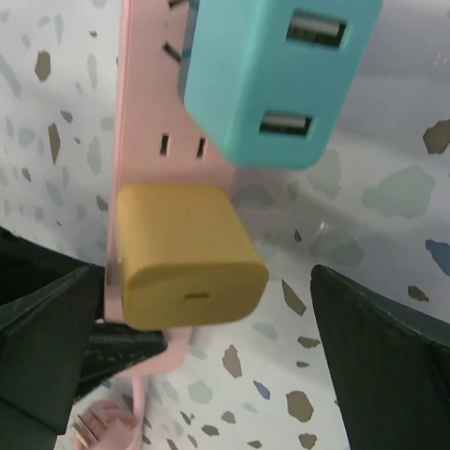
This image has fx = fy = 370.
Question: Knock the light blue power strip into the yellow plug: which way does the yellow plug go on camera, left or right?
Answer: left

Question: For someone standing behind the camera and facing the same way, is the yellow plug to their left or right of the light blue power strip?
Answer: left

Question: After mirroring the image left-to-right, which would appear higher, the light blue power strip or the yellow plug?
Answer: the light blue power strip

